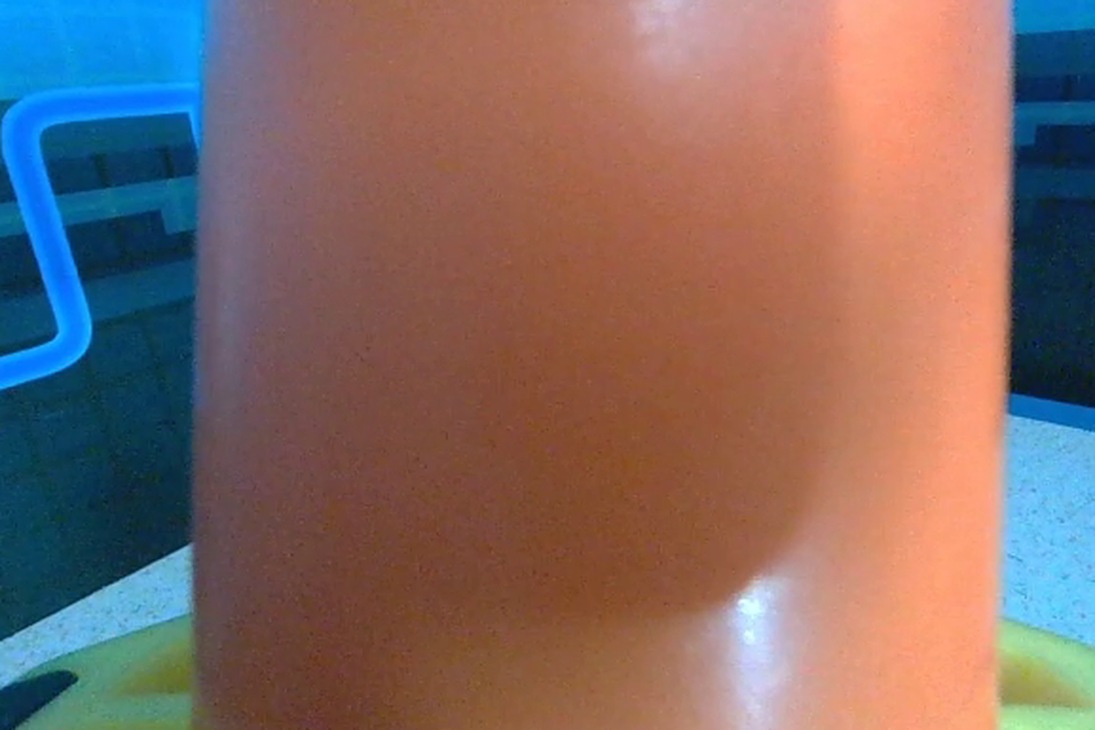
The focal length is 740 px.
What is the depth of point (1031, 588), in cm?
40.4
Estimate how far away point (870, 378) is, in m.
0.04
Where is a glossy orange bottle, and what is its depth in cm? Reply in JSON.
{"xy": [606, 237], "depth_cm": 4.3}
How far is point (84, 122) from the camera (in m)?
0.42
